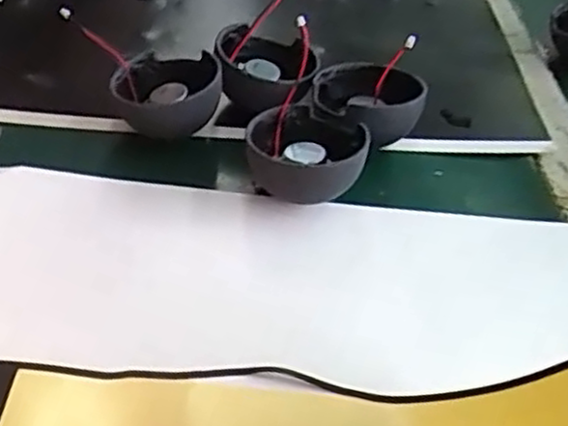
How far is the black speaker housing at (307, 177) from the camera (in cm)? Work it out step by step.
Edge pixels: (245, 151), (369, 151)
Real size ~ 6.5 cm
Size in pixels = 369 - 245 = 124 px
Focal length ~ 750 px
Depth = focal length * real size / size in pixels = 750 * 6.5 / 124 = 39.3 cm
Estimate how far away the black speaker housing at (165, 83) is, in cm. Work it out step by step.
Edge pixels: (109, 91), (222, 91)
Real size ~ 6.3 cm
Size in pixels = 222 - 109 = 113 px
Depth = focal length * real size / size in pixels = 750 * 6.3 / 113 = 41.8 cm
